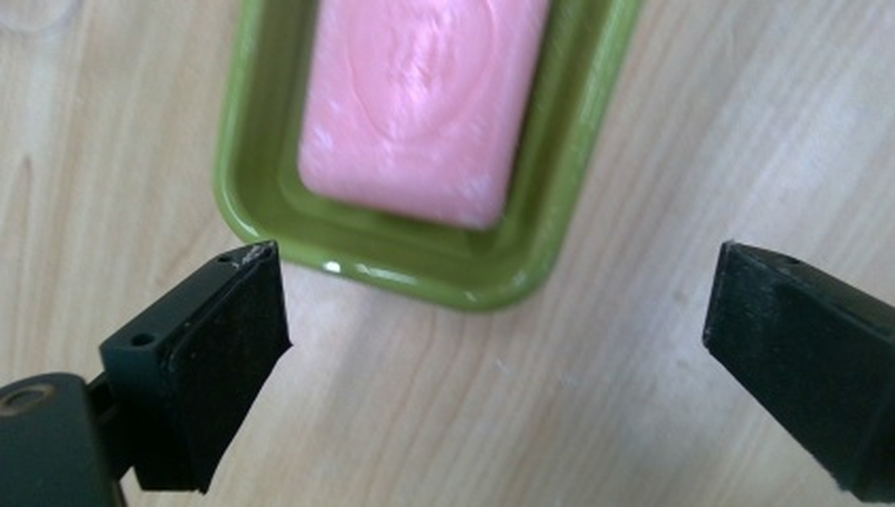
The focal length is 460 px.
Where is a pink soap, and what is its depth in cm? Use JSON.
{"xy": [423, 62], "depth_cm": 10.4}
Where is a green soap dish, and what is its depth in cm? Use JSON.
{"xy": [471, 269], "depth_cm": 12.2}
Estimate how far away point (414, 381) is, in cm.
16.4
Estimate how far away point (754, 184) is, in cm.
14.0
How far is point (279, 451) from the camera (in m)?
0.176
